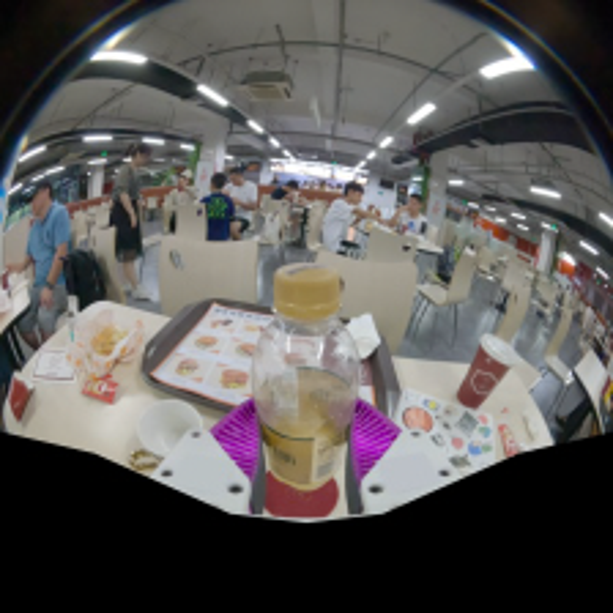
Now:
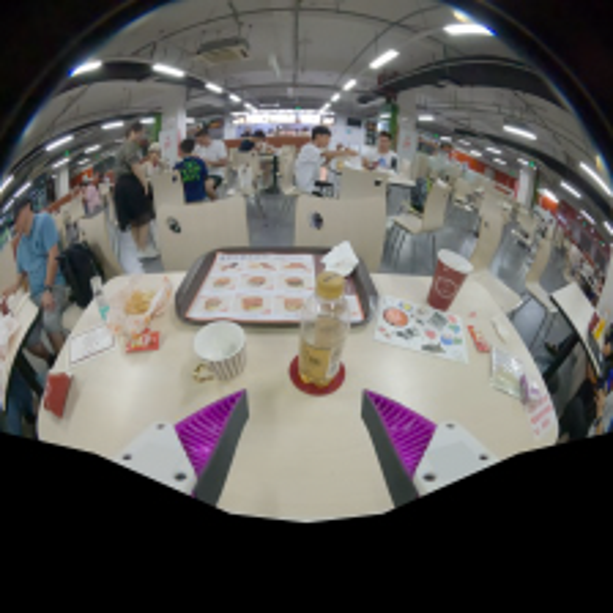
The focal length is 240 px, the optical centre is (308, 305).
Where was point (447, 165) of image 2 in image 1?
[472, 233]
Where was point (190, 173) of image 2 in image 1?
[215, 210]
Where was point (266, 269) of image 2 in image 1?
[264, 336]
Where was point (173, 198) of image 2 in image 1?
[195, 232]
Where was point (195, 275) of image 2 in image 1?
[177, 325]
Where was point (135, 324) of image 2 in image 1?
[95, 365]
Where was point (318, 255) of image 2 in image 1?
hidden
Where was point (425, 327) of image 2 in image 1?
[452, 432]
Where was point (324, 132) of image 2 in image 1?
[356, 189]
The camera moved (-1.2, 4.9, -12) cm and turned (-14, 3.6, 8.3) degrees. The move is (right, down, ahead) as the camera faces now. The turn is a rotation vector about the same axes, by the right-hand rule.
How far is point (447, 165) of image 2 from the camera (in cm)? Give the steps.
In image 1: (472, 233)
Lens distortion: too large to triangulate
Estimated depth: about 516.9 cm
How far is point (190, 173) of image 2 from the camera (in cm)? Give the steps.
In image 1: (215, 210)
Lens distortion: too large to triangulate
Estimated depth: about 182.4 cm
